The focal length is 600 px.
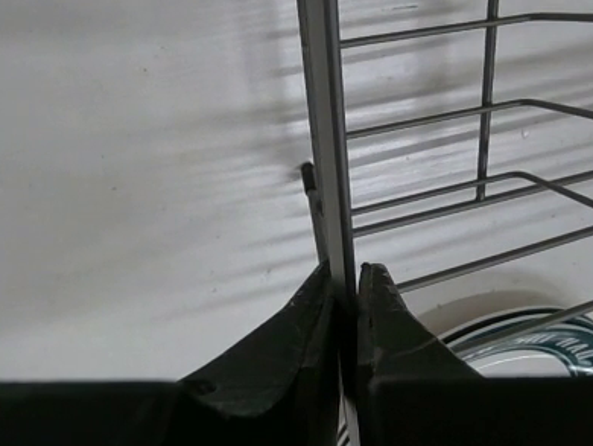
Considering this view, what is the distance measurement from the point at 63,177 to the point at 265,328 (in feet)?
0.406

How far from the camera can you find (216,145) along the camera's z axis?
20.7 cm

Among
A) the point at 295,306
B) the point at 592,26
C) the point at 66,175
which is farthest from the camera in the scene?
the point at 592,26

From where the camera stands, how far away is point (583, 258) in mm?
296

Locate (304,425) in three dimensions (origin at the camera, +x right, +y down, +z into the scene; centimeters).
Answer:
(0.1, 2.4, 7.2)

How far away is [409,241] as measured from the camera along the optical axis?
0.837 ft

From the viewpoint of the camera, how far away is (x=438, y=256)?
265 mm

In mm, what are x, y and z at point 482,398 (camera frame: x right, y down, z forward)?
(10, 10, 32)

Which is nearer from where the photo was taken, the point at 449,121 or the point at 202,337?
the point at 449,121

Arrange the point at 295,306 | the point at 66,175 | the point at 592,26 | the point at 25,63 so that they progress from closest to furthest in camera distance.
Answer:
the point at 295,306 < the point at 25,63 < the point at 66,175 < the point at 592,26

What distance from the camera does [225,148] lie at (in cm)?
20.9

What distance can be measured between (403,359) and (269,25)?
0.136m

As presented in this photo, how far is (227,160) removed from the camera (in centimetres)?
21.2

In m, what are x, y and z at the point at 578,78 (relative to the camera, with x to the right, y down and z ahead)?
(0.117, -0.060, 0.233)

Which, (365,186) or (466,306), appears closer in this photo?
(365,186)

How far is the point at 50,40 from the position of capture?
17.6 cm

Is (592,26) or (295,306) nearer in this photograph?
(295,306)

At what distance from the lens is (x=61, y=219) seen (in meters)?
0.207

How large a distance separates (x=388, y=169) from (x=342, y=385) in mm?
125

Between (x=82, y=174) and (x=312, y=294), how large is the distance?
11.3 centimetres

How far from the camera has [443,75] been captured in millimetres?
216

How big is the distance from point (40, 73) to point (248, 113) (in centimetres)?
6.2

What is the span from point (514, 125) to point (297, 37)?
102mm
